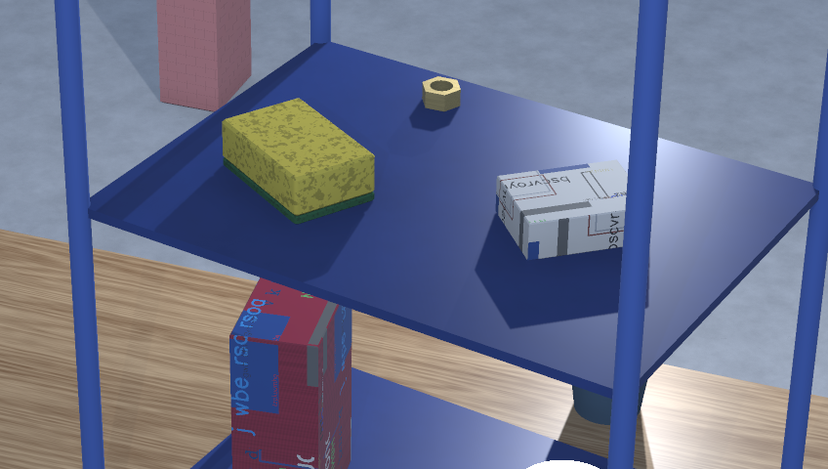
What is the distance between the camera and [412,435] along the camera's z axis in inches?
78.31

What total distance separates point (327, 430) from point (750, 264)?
1.190 feet

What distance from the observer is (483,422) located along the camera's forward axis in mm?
2005

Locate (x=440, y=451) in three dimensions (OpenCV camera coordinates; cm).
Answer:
(2.1, 16.8, 197.1)

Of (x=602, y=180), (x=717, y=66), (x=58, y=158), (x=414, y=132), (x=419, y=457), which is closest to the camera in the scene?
(x=602, y=180)

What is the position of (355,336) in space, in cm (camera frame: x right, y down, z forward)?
(-4.8, 8.5, 212.2)

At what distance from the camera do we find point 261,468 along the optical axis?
185.4 cm

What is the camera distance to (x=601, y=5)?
15.629ft

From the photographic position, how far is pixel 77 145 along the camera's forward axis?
168.2 cm

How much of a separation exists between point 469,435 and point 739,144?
2.396 meters

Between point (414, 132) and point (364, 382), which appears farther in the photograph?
point (364, 382)

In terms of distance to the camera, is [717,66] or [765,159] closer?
[765,159]

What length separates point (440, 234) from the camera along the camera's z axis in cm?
169.0

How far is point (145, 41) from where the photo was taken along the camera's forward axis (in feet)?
15.101

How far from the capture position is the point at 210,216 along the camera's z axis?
5.591ft

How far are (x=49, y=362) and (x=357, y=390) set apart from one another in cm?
25.6

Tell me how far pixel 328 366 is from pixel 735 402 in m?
0.388
